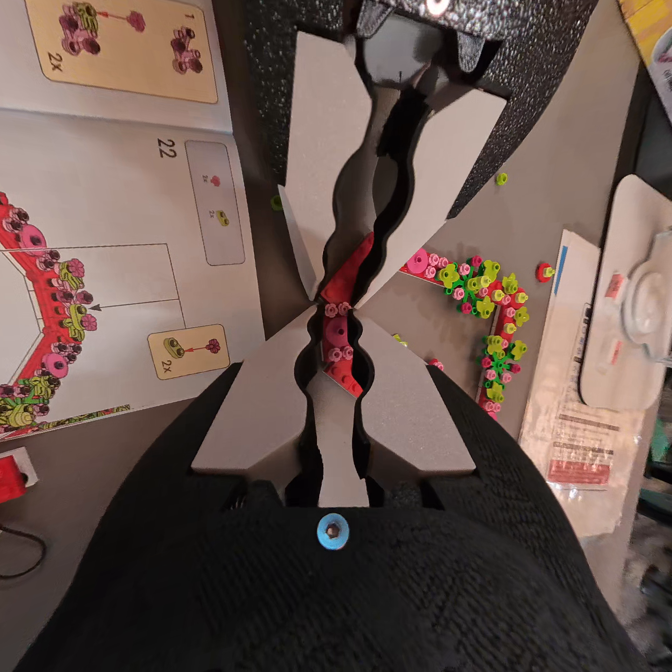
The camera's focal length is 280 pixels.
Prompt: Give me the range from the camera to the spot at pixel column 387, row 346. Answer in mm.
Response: 105

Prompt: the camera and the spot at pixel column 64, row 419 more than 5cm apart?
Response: Yes.

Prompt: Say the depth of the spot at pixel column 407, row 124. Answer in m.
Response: 0.099

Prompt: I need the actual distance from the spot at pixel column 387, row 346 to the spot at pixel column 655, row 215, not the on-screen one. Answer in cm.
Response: 38.7

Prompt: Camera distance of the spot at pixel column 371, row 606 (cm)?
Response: 4.2

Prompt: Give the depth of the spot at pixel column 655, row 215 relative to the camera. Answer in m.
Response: 0.292

